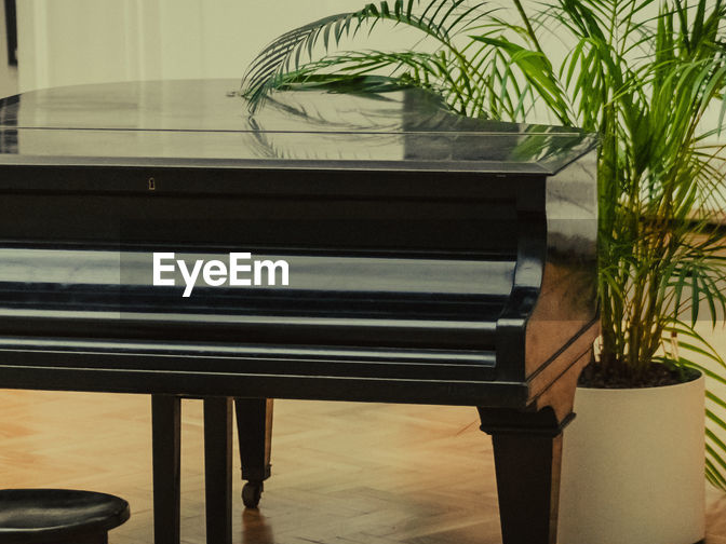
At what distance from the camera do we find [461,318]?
14.6 feet

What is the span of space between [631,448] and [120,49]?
6789mm

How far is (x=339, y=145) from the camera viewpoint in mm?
4900

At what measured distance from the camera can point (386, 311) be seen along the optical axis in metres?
4.49

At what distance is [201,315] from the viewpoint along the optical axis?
4.53m

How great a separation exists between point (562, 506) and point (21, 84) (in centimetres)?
701

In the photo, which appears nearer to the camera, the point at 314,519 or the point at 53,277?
the point at 53,277

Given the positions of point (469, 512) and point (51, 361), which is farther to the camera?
point (469, 512)

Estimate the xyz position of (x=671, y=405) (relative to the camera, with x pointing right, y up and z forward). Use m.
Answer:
(0.62, -0.27, 6.08)

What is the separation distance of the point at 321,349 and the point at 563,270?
458 millimetres

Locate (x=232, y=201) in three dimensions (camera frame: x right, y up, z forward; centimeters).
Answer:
(-20, 11, 463)

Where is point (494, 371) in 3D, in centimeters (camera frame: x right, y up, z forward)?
(19, -14, 434)

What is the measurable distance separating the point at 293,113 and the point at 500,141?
76 centimetres

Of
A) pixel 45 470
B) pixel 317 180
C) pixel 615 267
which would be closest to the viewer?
pixel 317 180

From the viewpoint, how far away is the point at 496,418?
4.72m

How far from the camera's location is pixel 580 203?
16.0ft

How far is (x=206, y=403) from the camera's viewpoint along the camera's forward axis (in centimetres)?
508

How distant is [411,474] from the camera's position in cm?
714

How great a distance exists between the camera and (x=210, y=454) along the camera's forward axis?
5.10 m

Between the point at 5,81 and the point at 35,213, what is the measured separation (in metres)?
11.2

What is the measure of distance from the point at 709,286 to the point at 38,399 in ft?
10.4

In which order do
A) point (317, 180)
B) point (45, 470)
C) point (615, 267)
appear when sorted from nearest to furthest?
point (317, 180)
point (615, 267)
point (45, 470)
